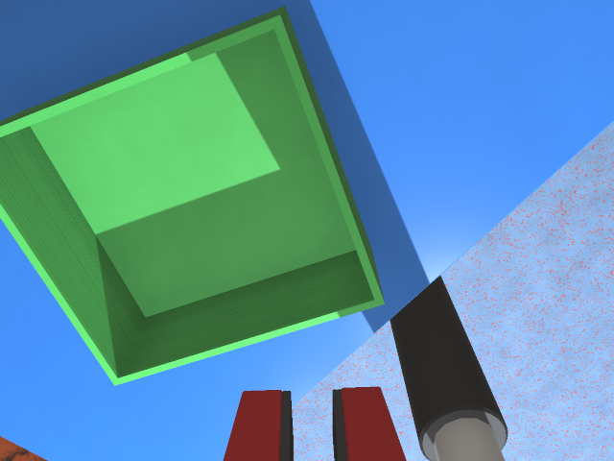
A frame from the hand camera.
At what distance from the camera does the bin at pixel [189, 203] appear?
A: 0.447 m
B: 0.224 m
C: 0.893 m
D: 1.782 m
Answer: A
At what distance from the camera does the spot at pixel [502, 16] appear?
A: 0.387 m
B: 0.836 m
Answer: A
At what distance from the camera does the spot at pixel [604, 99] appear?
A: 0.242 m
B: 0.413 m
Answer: B
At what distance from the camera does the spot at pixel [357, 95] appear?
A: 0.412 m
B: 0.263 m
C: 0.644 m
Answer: A
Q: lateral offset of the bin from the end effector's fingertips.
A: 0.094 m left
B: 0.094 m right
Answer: A
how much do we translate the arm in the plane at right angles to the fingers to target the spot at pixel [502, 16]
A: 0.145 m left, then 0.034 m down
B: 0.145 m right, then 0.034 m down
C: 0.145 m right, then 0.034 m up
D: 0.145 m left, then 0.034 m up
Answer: C
